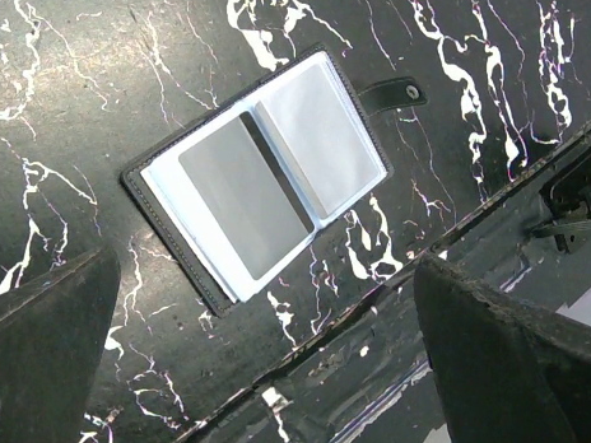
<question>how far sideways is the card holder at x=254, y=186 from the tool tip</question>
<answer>Left by 0.8 cm.</answer>
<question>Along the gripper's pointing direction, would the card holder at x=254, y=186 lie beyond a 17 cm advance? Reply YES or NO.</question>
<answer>NO.</answer>
